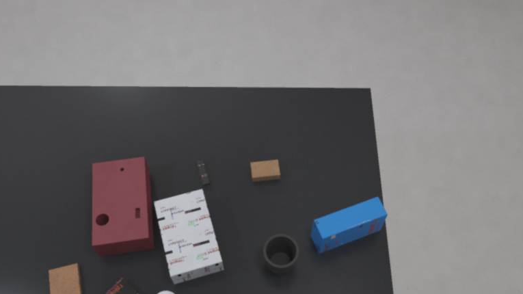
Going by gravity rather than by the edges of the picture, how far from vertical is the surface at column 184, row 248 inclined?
90°
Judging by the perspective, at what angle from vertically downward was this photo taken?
31°
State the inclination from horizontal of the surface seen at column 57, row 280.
0°
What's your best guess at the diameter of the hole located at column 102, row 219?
2.2cm
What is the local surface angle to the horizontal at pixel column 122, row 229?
0°
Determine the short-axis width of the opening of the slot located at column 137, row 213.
0.8cm
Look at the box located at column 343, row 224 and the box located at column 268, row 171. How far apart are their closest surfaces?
12.3cm
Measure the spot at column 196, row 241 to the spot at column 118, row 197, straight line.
15.6cm
